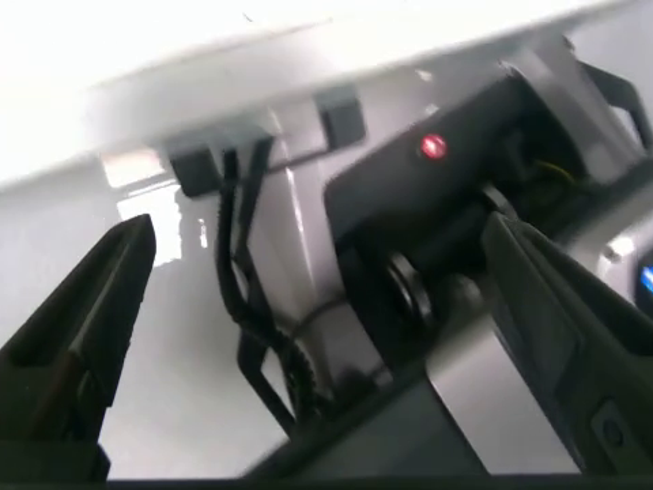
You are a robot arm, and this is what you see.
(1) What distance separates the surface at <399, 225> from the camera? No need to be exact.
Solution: It's 48 cm away.
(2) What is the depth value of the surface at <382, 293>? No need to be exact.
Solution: Somewhere near 49 cm.
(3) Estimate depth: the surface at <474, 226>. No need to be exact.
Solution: Maybe 52 cm.
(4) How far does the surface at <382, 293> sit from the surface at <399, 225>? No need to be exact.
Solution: About 8 cm apart.
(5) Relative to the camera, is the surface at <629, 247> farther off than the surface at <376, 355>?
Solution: No
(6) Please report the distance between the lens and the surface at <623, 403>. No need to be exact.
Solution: Somewhere near 8 cm.
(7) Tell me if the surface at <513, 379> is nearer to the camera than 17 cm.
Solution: No
